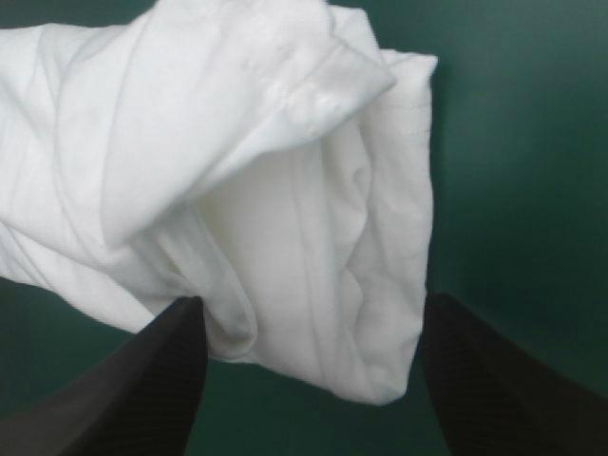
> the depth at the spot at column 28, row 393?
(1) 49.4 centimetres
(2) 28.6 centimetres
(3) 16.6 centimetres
2
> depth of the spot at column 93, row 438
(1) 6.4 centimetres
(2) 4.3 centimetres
1
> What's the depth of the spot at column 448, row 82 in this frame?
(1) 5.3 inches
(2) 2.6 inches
1
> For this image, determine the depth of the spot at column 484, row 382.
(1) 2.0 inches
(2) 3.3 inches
2
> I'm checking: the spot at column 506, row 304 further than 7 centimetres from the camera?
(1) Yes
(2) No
1
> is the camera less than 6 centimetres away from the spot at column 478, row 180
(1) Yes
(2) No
2
